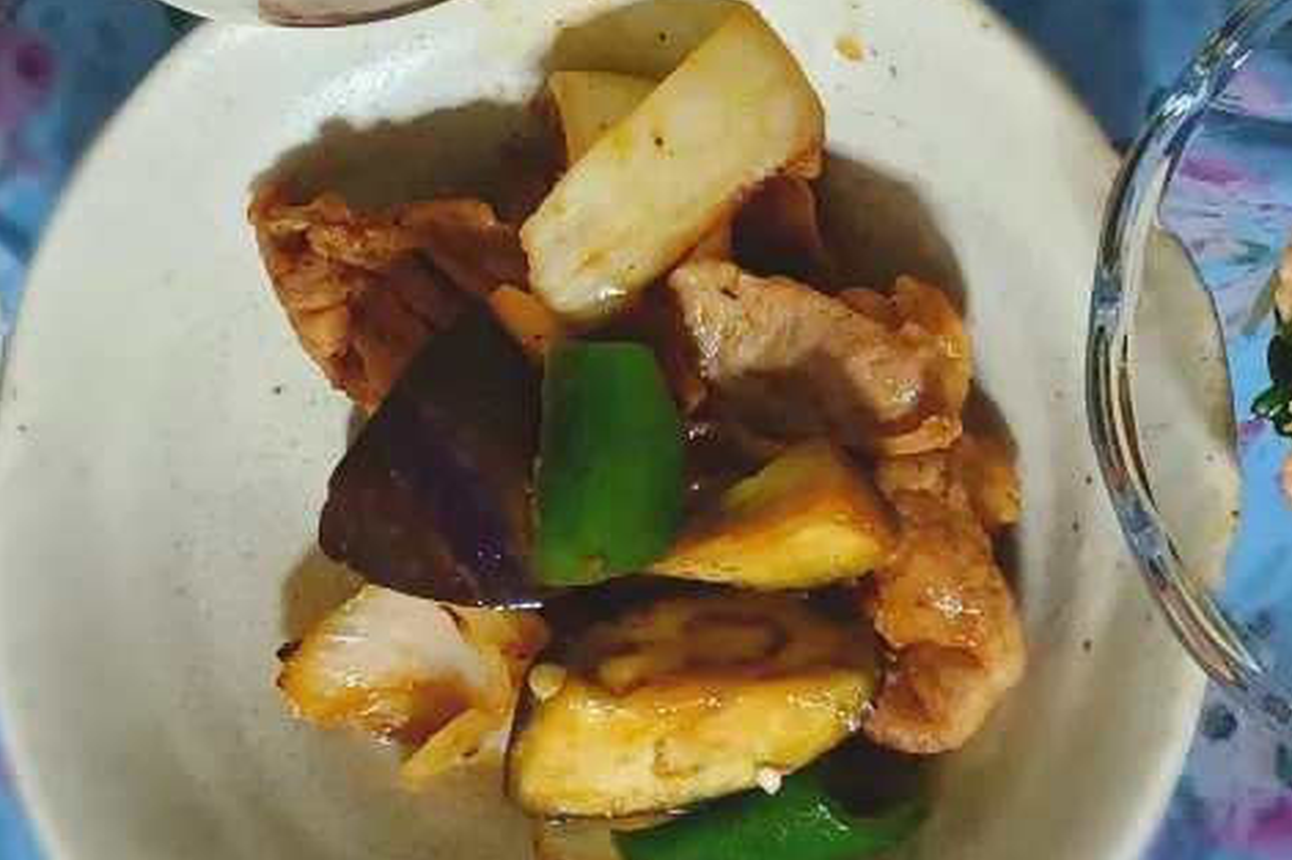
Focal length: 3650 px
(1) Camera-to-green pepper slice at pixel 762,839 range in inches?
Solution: 16.2
